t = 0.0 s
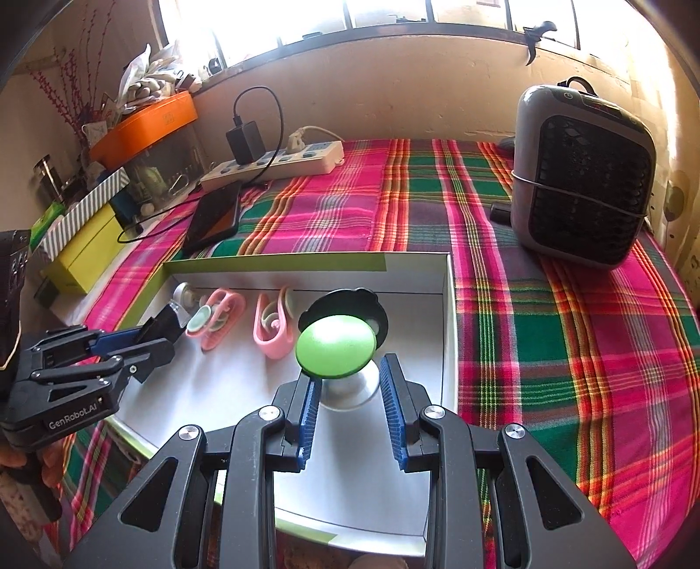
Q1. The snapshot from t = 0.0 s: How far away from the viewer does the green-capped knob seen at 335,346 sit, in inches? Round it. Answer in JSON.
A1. {"value_in": 4}

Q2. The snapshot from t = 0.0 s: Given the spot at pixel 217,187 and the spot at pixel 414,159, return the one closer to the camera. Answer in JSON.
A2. {"value": "spot at pixel 414,159"}

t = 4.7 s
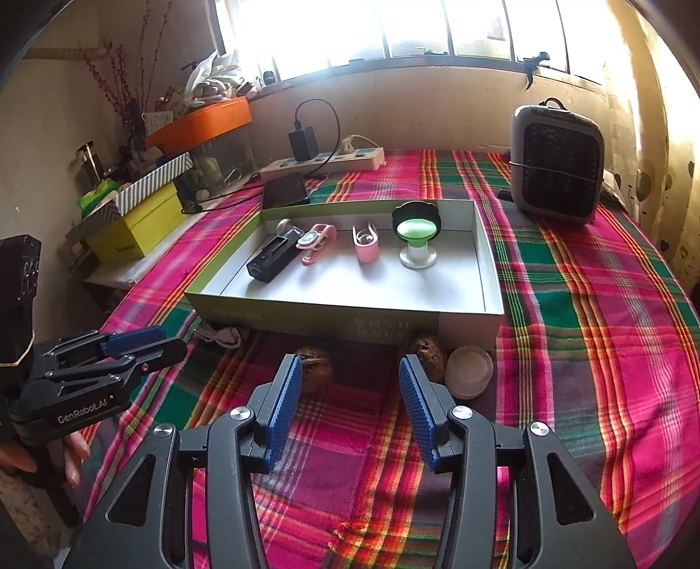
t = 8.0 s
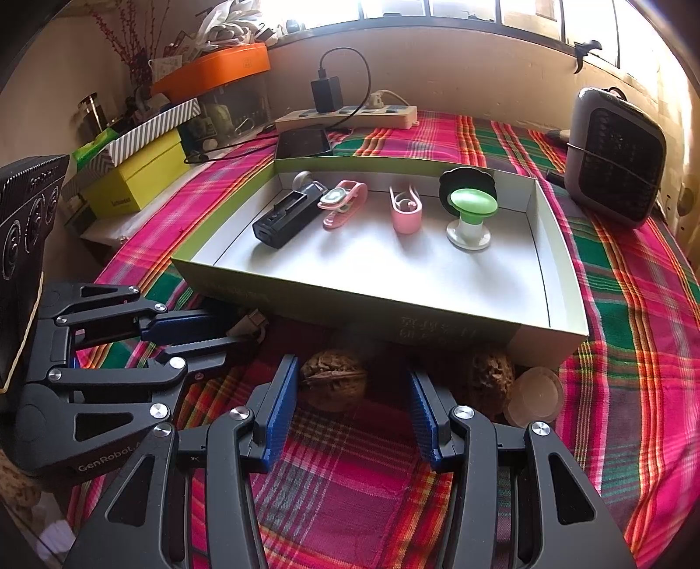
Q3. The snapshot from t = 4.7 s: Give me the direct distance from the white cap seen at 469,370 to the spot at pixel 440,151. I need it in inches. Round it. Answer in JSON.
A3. {"value_in": 20}

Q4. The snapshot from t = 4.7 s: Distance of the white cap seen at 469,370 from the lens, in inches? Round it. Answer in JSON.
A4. {"value_in": 5}

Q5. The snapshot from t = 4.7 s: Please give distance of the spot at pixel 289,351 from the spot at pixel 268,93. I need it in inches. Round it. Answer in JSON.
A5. {"value_in": 26}

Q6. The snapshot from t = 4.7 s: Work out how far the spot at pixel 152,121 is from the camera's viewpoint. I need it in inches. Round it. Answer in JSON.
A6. {"value_in": 17}

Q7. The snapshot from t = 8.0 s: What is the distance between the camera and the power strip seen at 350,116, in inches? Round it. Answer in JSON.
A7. {"value_in": 14}

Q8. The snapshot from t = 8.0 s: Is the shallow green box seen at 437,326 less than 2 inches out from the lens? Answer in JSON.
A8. {"value": false}

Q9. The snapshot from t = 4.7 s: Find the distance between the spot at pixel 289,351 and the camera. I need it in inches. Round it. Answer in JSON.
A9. {"value_in": 7}

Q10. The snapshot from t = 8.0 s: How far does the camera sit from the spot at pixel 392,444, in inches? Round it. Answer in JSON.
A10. {"value_in": 4}

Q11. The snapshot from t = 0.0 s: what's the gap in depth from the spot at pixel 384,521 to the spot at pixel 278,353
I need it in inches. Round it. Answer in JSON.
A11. {"value_in": 3}

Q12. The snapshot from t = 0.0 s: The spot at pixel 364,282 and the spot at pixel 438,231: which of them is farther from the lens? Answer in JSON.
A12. {"value": "spot at pixel 438,231"}

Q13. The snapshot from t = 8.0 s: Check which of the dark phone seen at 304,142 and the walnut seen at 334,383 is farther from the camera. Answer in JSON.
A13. {"value": "dark phone"}

